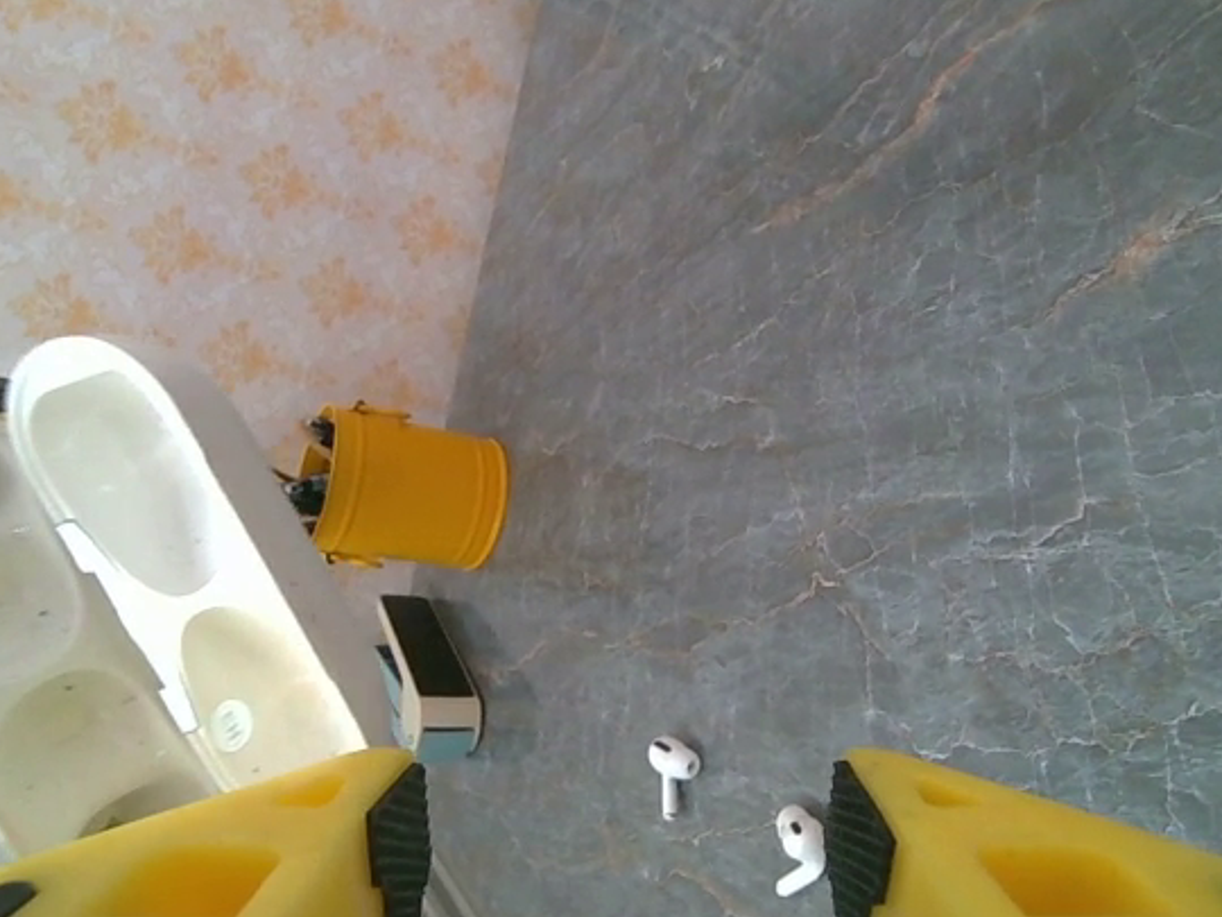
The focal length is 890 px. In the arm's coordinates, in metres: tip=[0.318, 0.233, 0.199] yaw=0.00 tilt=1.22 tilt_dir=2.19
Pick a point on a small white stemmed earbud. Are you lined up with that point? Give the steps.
Small white stemmed earbud: pixel (799, 832)
Going straight down, the gripper lands: right of the picture
Offset right in the picture ≈ -0.165 m
Offset up in the picture ≈ 0.000 m
Picture right, in the arm's axes = (cos(yaw), sin(yaw)) = (cos(0.00), sin(0.00)) = (1.000, 0.000)
Picture up, in the arm's axes = (-sin(yaw), cos(yaw)) = (0.000, 1.000)
Move = offset right × picture right + offset up × picture up = -0.165 × (1.000, 0.000) + 0.000 × (0.000, 1.000) = (-0.165, 0.000) m
Goal = tip + move = (0.318, 0.233) + (-0.165, 0.000) = (0.153, 0.233) m
Distance to move = √((-0.165)² + 0.000²) = 0.165 m
Lined up (within 0.02 m)? 0.165 ≥ 0.02, so no
